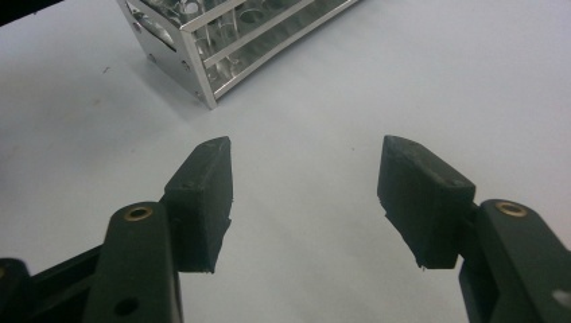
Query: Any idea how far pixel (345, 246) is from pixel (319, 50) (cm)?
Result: roughly 17.9 cm
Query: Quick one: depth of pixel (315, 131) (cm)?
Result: roughly 21.8 cm
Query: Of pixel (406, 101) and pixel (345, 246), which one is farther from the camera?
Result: pixel (406, 101)
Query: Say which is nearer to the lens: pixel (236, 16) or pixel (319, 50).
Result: pixel (236, 16)
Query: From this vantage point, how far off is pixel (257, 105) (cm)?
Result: roughly 23.5 cm
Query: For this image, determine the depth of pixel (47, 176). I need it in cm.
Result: roughly 20.9 cm
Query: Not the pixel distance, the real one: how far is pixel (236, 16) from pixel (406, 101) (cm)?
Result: roughly 14.6 cm
